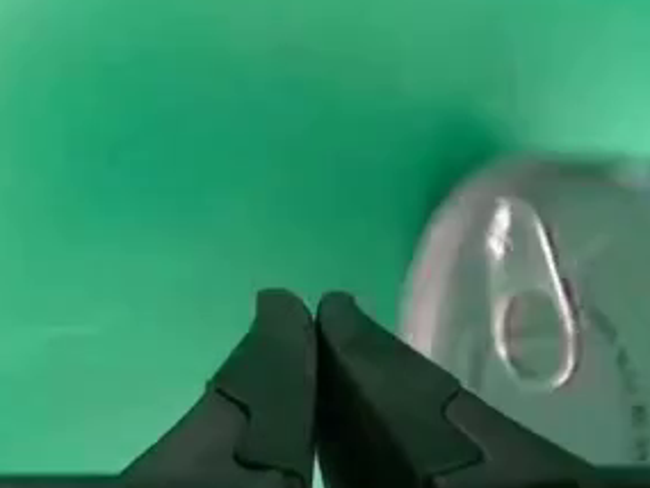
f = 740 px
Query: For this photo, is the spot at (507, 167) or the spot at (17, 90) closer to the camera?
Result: spot at (17, 90)
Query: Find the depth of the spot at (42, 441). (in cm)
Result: 14.1
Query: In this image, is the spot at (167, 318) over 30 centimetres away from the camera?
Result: No.
